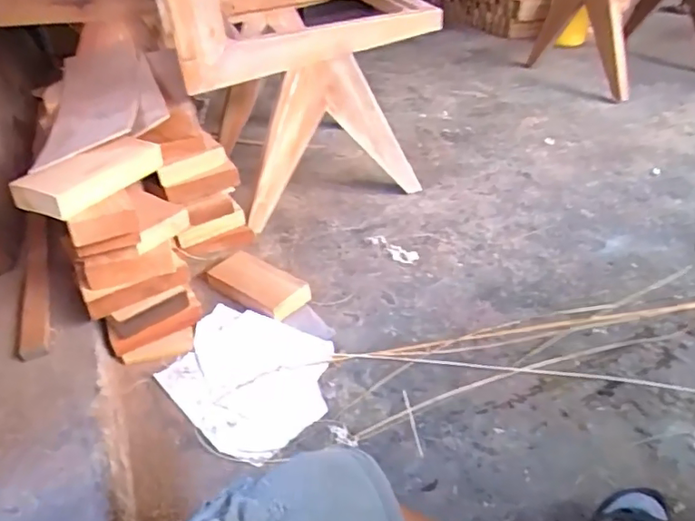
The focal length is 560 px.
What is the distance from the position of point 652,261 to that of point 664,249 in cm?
6.0

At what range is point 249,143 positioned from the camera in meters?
1.790

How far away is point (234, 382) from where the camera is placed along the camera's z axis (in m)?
0.992

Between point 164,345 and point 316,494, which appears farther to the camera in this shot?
point 164,345

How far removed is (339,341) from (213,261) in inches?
14.97

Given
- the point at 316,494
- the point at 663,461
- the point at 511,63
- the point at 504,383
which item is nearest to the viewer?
the point at 316,494

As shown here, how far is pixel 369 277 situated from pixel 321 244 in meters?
0.167

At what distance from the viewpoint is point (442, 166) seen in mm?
1668

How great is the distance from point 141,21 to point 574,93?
1.473 meters

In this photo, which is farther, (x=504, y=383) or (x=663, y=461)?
(x=504, y=383)

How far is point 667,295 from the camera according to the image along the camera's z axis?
3.608 ft

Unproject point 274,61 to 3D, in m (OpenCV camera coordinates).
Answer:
(-0.149, -0.406, 1.136)

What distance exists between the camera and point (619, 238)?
127.0 cm

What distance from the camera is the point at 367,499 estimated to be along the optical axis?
46.4 centimetres

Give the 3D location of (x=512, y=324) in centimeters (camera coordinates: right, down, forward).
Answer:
(31.5, 12.2, 106.6)

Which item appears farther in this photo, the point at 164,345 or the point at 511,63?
the point at 511,63

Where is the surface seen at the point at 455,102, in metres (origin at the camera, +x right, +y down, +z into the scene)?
(0.402, -0.587, 2.063)

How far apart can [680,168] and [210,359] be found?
1.332 m

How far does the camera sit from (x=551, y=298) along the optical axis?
3.661 ft

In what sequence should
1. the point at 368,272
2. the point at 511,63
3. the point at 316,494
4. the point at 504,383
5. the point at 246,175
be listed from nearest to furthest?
the point at 316,494 → the point at 504,383 → the point at 368,272 → the point at 246,175 → the point at 511,63

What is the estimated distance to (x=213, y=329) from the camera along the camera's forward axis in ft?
3.613

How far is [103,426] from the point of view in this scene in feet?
2.725

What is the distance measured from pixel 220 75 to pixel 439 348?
698 mm
